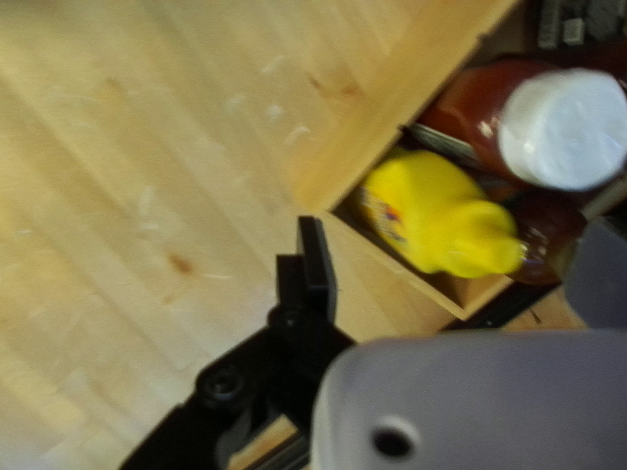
**How far back from the lens is the point at column 21, row 128? No need to be exact.**
11 inches.

**How much distance separates the camera from the point at column 69, row 356? No need to be exact.**
14 inches.

**Give me the depth of the point at column 46, row 413. No need to be exact.**
14 inches.

